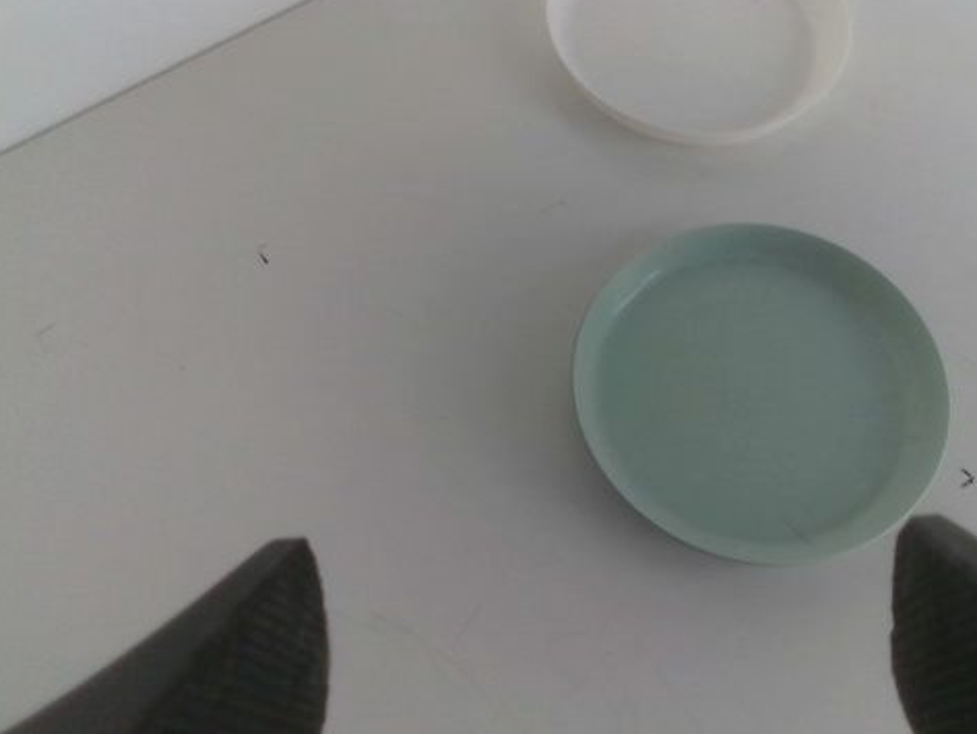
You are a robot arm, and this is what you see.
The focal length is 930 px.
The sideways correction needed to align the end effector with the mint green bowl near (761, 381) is 8.9 cm to the right.
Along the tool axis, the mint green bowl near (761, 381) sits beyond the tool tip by 35.3 cm.
